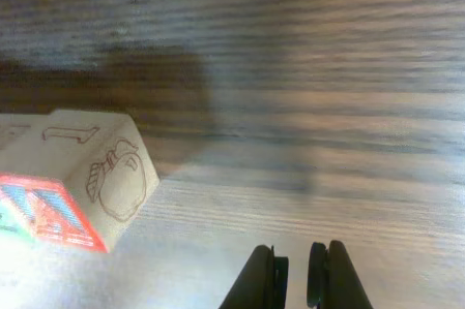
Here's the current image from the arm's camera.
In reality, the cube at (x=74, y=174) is 4.1 cm wide.
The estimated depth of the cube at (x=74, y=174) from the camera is 8.5 cm.
